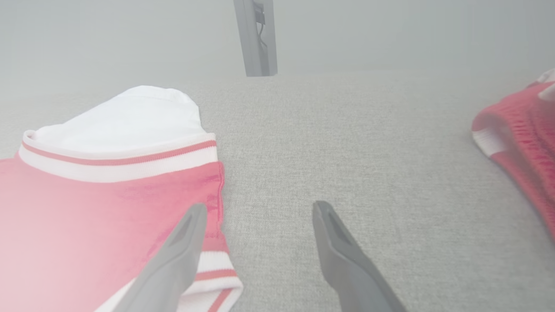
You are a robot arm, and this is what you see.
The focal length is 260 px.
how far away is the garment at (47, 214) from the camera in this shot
0.140 m.
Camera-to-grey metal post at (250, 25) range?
0.512 m.
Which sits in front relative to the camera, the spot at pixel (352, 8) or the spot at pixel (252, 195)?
The spot at pixel (252, 195).
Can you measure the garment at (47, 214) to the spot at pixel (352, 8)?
0.519 m.
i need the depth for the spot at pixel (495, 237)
0.127 m.
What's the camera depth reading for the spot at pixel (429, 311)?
0.106 m.
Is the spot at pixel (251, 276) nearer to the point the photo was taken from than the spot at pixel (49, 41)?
Yes.
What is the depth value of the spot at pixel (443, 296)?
0.110 m.
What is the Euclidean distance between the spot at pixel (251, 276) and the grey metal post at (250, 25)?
0.502 m.
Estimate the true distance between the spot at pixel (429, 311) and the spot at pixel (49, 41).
0.801 m.
